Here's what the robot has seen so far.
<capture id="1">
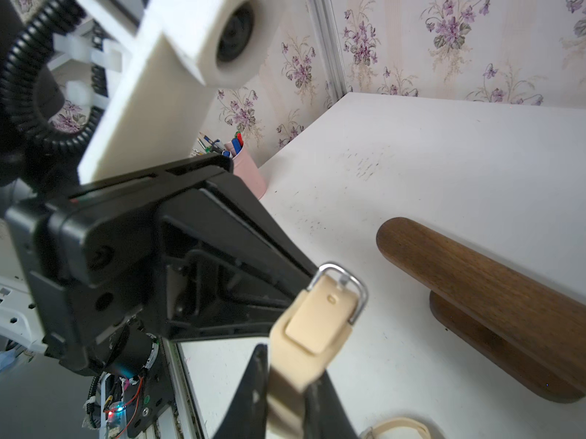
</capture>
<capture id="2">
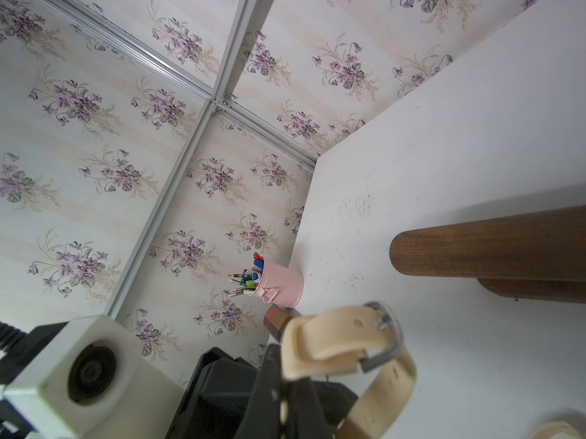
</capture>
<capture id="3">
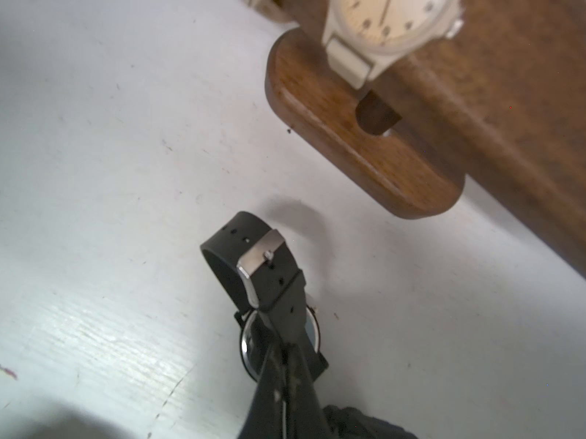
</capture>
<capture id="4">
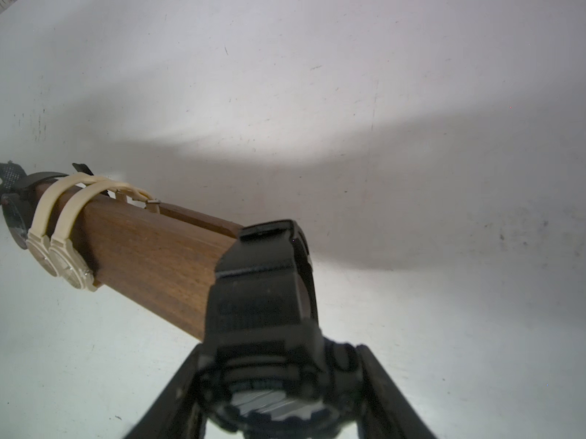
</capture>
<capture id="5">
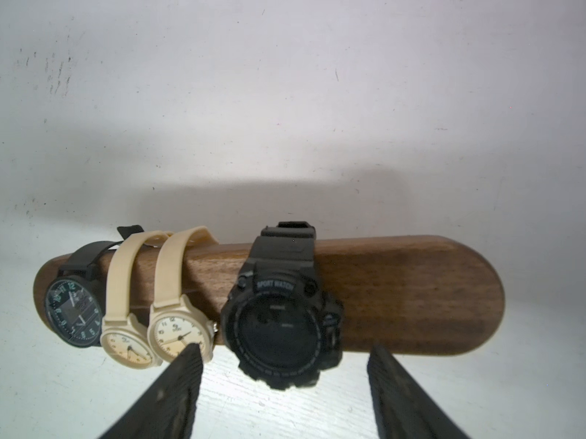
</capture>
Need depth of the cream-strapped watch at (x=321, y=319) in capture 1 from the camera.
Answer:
7.7 centimeters
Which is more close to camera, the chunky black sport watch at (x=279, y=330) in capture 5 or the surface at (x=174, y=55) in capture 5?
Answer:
The chunky black sport watch at (x=279, y=330) in capture 5
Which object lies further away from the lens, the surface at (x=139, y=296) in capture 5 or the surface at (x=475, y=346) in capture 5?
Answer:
The surface at (x=139, y=296) in capture 5
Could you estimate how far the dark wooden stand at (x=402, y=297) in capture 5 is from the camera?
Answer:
11.2 centimeters
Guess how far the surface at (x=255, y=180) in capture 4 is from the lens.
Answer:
20.6 centimeters
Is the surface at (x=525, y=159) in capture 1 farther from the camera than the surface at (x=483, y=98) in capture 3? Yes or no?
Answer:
Yes
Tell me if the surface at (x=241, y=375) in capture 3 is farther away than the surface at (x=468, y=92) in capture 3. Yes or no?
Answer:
Yes
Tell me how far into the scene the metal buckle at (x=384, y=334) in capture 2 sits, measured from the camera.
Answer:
9.3 centimeters
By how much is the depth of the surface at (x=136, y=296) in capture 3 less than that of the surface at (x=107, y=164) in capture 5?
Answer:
13.9 centimeters
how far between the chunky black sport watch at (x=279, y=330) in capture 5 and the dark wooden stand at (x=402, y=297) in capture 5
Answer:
5.6 centimeters
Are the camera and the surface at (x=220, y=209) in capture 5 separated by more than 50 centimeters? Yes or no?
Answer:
No
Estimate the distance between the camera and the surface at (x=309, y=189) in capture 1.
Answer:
53.6 centimeters
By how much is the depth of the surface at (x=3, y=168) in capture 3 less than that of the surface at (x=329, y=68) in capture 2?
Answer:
49.0 centimeters
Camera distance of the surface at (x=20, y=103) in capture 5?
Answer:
29.7 centimeters
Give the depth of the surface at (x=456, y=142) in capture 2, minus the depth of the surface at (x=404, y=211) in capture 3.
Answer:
25.7 centimeters
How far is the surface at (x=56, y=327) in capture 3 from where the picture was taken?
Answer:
10.9 centimeters
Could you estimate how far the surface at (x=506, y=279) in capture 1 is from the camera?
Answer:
21.7 centimeters
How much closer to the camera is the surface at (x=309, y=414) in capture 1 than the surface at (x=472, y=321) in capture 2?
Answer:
22.4 centimeters
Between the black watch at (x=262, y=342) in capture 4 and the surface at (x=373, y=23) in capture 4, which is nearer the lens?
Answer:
The black watch at (x=262, y=342) in capture 4
